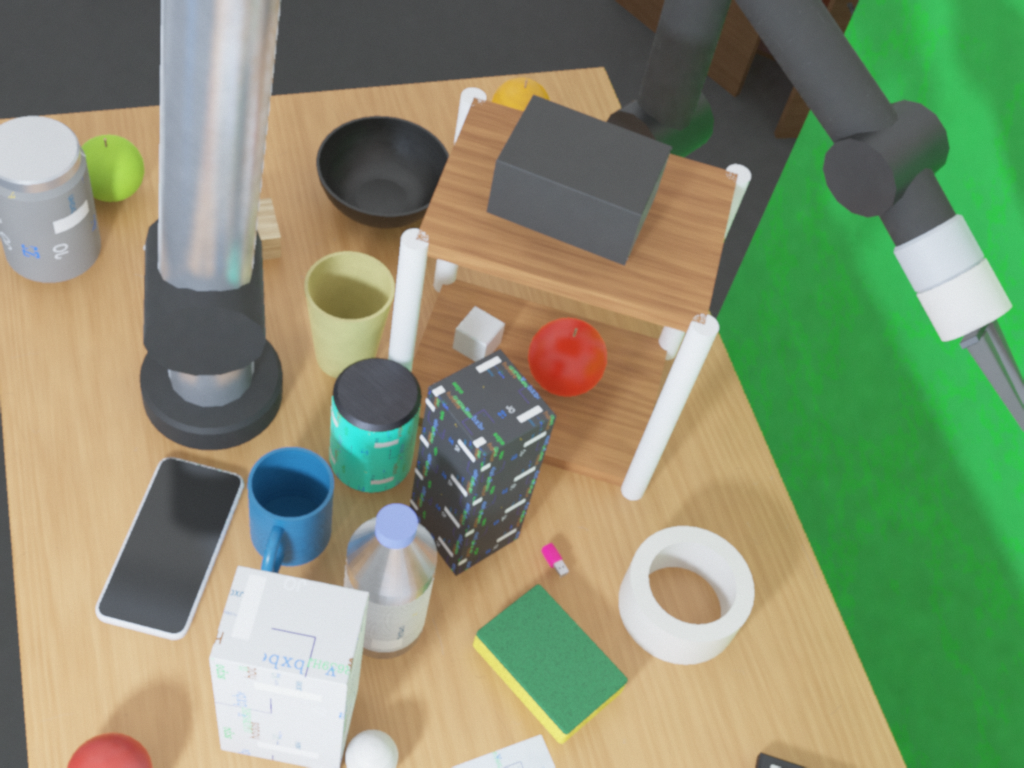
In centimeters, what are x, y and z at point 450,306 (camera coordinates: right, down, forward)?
(-5.9, -7.5, 126.1)

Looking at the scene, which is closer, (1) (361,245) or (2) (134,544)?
(2) (134,544)

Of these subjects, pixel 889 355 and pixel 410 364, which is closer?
pixel 410 364

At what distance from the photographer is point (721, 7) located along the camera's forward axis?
111.0 centimetres

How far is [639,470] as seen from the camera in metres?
1.15

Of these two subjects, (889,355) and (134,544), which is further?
(889,355)

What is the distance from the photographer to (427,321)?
1.27m

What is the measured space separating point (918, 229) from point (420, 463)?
45.5 centimetres

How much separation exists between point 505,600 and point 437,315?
295 millimetres

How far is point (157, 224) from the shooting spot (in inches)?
41.51

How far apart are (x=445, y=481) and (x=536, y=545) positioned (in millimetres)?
145

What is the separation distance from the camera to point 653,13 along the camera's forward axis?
2.56 metres

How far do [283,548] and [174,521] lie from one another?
10.2cm

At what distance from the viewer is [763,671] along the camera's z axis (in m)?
1.11

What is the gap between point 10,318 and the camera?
3.940ft

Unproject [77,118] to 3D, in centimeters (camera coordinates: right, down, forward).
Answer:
(-44.9, -27.5, 134.9)

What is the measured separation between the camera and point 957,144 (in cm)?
140.5
